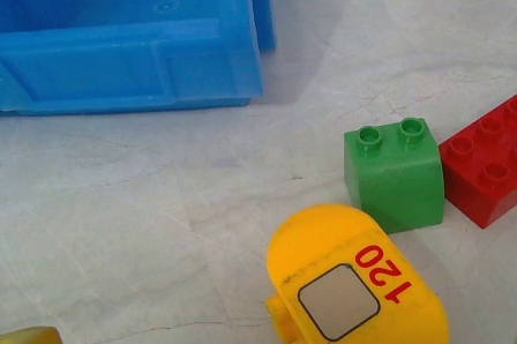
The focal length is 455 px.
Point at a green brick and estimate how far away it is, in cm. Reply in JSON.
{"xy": [392, 175], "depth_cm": 16.3}
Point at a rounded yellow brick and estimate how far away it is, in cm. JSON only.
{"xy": [361, 316], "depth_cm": 12.7}
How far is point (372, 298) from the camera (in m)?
0.129
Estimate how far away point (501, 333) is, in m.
0.150
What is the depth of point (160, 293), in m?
0.173
